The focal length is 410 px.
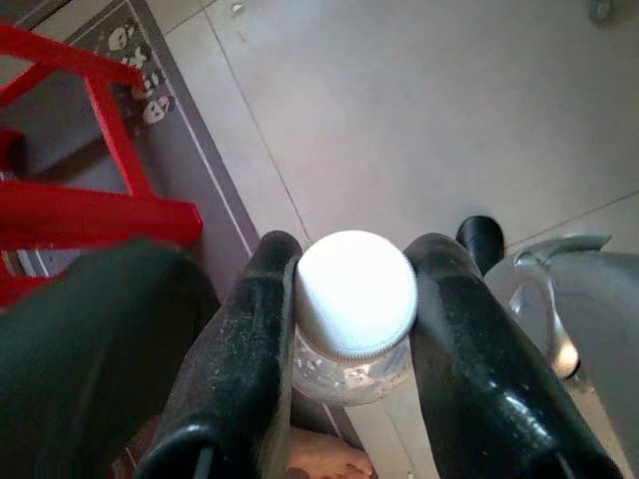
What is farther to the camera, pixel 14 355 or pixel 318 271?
pixel 14 355

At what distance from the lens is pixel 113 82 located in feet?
2.458

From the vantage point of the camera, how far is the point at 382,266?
0.275 ft

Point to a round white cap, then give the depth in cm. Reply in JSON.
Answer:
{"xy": [356, 291], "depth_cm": 8.2}

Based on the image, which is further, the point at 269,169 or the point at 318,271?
the point at 269,169

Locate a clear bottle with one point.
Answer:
[352,363]

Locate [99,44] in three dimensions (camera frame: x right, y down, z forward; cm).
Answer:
(-42.4, -36.3, 76.6)

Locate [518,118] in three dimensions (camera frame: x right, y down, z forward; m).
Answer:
(0.288, -0.176, 0.603)

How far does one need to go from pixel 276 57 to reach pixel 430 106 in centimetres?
27.0

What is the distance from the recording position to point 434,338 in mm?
70

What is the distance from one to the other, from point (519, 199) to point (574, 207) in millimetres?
77

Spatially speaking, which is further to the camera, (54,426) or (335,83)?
(335,83)

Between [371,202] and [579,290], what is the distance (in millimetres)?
435

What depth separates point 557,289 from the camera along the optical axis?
26.0 centimetres

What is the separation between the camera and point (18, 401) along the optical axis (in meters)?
0.238

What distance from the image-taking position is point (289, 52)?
67.8cm

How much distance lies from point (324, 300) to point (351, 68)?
64.0 centimetres

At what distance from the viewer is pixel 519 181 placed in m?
0.609

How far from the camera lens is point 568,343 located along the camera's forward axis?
282 millimetres
